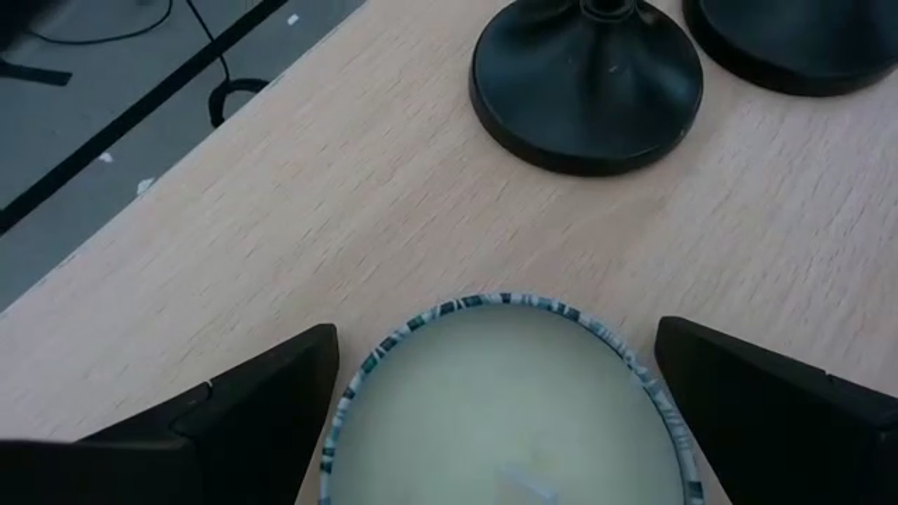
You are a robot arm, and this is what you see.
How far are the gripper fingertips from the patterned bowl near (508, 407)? ~3.2 centimetres
